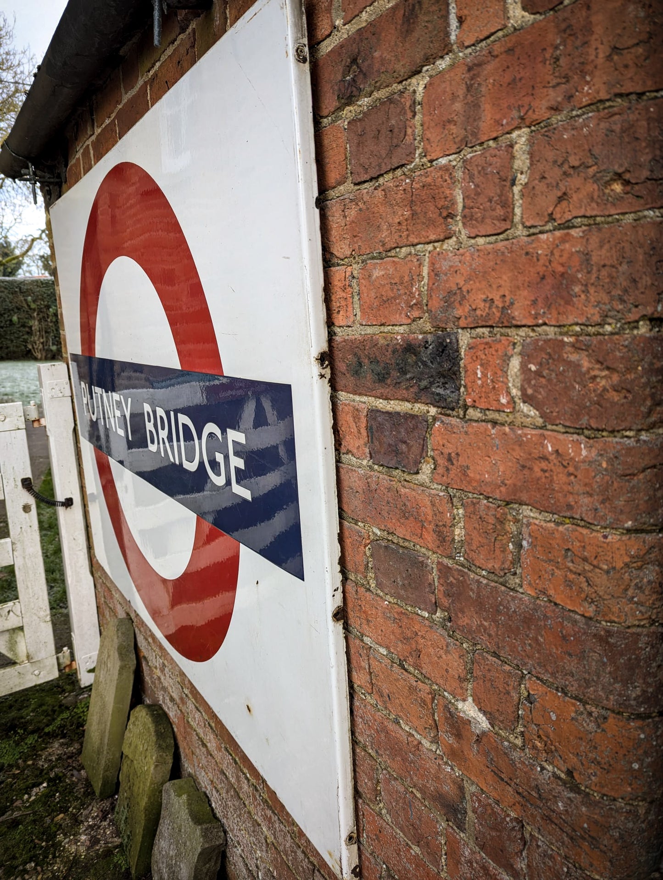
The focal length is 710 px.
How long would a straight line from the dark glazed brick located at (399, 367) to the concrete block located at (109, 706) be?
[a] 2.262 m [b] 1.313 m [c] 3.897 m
b
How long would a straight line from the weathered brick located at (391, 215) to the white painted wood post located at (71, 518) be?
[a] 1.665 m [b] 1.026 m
a
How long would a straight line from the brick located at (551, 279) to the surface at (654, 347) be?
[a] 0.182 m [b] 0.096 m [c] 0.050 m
b
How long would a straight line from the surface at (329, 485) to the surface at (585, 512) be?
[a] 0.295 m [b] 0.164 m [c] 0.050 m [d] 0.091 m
a
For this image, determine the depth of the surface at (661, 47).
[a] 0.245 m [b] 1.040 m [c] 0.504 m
c
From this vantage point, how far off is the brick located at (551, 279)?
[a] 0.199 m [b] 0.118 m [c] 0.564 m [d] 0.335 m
c
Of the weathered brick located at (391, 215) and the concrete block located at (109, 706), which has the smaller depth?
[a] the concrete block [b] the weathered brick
b
